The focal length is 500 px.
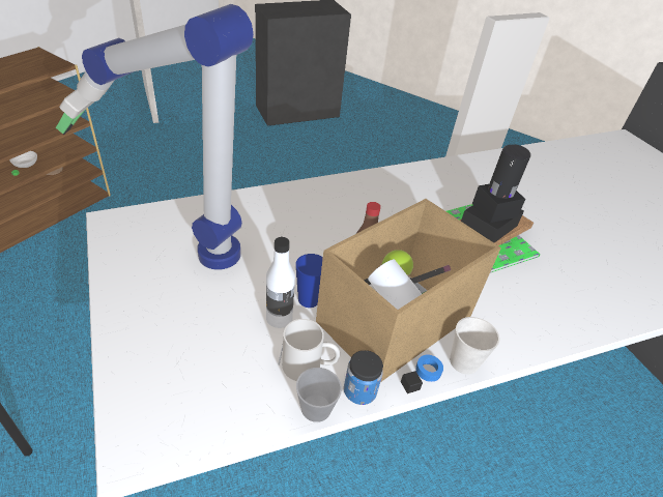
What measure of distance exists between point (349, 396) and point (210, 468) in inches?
11.38

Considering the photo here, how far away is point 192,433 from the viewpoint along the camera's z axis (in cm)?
89.8

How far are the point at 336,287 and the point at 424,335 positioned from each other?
0.211m

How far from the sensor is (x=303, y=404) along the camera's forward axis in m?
0.902

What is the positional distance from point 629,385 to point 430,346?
1.313 m

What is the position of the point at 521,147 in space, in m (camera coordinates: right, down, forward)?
(0.458, -0.244, 1.237)

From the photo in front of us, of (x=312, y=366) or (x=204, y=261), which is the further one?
(x=204, y=261)

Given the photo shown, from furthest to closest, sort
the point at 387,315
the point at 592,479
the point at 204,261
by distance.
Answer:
the point at 592,479, the point at 204,261, the point at 387,315

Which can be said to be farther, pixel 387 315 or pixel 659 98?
pixel 659 98

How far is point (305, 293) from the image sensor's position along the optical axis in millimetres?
1112

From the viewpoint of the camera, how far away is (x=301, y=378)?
0.931 metres

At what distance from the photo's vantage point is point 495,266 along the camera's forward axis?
129.8 centimetres

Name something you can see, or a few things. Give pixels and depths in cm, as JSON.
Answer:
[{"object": "cup", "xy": [318, 392], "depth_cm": 97.7}, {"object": "jar", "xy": [363, 377], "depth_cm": 91.6}, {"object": "box", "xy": [497, 205], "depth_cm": 126.8}, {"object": "bottle", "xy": [280, 286], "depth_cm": 100.6}]

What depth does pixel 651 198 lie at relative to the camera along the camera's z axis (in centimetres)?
161.5

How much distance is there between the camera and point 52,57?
2.116 metres

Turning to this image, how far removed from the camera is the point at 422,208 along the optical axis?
44.55 inches

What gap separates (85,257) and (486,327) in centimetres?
185.8

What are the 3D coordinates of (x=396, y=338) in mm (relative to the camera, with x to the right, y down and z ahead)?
(120, 167, 932)
